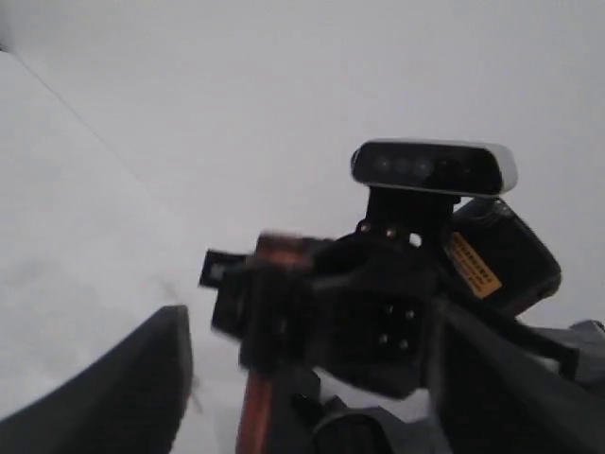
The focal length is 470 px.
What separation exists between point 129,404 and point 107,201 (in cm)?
59.5

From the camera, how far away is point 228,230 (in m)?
0.687

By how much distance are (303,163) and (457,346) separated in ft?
1.775

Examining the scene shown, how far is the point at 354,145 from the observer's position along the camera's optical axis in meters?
0.607

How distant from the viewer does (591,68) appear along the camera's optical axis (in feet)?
1.700

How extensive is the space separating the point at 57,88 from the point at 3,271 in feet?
1.086

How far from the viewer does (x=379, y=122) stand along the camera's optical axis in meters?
0.589

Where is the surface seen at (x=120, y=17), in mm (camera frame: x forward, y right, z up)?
(613, -238, 246)

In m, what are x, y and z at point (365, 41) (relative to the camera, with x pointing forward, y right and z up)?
(0.562, 0.074, 0.199)

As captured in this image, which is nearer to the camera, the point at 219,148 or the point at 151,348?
the point at 151,348

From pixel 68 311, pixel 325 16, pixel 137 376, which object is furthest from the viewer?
pixel 325 16

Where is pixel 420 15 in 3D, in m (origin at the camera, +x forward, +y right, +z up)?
(0.542, 0.135, 0.220)

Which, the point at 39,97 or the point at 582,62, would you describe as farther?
the point at 39,97

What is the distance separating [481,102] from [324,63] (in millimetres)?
194

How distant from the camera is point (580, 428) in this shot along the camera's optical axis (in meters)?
0.066

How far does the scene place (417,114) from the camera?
575 millimetres

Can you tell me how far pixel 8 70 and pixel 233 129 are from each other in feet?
1.040

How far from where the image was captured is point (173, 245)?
2.192ft

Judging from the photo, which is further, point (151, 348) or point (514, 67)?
point (514, 67)

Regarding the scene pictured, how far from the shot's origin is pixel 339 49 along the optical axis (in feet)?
1.873

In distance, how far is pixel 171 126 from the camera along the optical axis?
0.649m

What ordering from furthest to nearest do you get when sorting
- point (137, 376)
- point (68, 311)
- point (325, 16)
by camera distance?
1. point (325, 16)
2. point (68, 311)
3. point (137, 376)

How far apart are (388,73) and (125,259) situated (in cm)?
39.3
